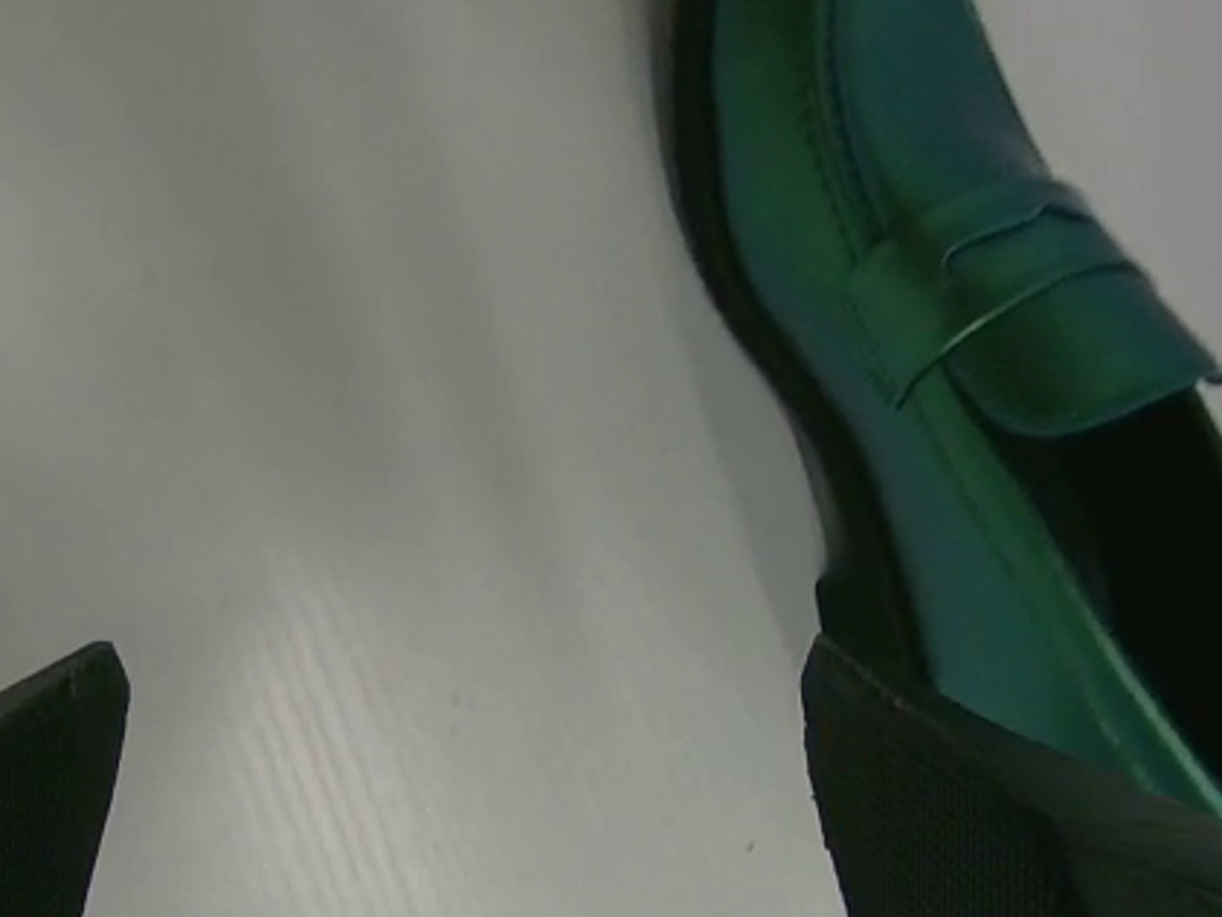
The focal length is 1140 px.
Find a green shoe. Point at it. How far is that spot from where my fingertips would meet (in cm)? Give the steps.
Where the fingertips would meet: pixel (452, 662), depth ≈ 14.9 cm
Green shoe: pixel (1046, 538), depth ≈ 25.2 cm
Forward = object depth − fingertip depth = 25.2 − 14.9 = 10.3 cm
Right of the fingertips ≈ 13.1 cm
Down from the fingertips ≈ -1.5 cm
Straight-line distance = √(forward² + right² + down²) = √(10.3² + 13.1² + (-1.5)²) = 16.7 cm
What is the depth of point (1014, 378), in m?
0.251
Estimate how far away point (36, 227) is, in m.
0.238
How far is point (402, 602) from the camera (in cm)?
27.0
